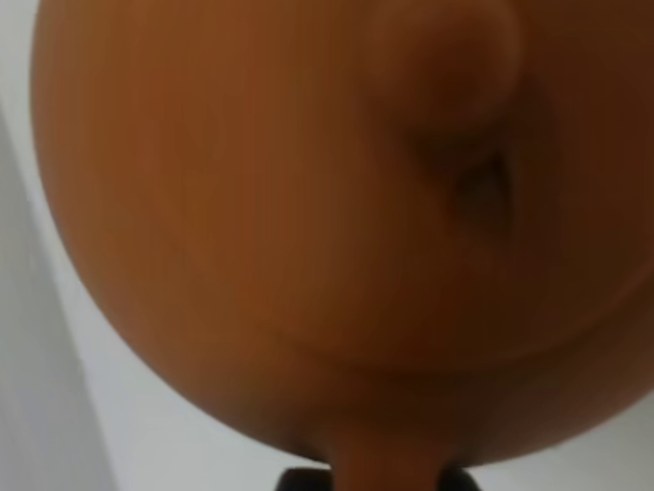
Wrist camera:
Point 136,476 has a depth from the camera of 0.441 m.
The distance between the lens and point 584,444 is 0.242 m.
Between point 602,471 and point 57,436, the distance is 0.263 m.
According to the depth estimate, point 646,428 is 0.227 m from the camera.
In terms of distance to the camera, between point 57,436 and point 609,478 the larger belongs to point 57,436.
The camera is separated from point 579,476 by 0.246 m.
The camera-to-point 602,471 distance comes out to 0.240 m.
